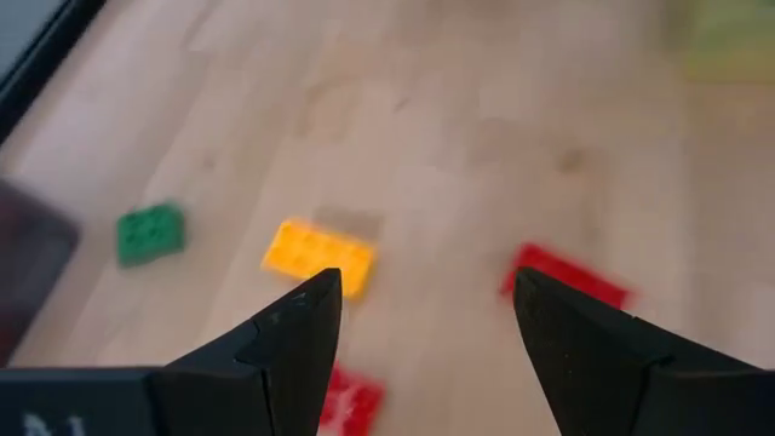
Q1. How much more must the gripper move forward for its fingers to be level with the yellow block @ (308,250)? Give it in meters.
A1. approx. 0.126 m

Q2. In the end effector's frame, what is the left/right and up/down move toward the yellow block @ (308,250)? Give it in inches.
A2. left 2.4 in / down 1.7 in

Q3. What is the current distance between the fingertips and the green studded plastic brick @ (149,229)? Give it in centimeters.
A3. approx. 23.2 cm

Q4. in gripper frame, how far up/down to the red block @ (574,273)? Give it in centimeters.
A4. down 4.7 cm

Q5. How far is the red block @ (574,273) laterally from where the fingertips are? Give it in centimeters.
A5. right 9.3 cm

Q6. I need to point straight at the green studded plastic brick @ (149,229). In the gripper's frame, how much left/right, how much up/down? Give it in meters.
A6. left 0.174 m / down 0.039 m

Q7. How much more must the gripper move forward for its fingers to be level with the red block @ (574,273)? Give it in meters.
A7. approx. 0.100 m

